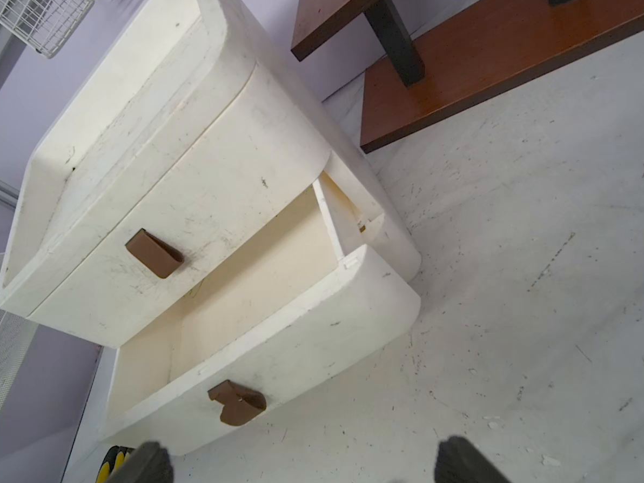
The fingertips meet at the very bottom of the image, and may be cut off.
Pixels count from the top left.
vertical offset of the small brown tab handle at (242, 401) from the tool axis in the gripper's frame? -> 109 mm down
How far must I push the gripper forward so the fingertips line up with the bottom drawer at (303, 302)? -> 123 mm
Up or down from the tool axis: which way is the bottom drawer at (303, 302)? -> Down
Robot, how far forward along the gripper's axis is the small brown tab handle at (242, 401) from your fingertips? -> 118 mm
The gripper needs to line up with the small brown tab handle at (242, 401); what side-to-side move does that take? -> 41 mm to the left
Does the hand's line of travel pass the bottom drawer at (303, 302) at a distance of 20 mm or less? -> No
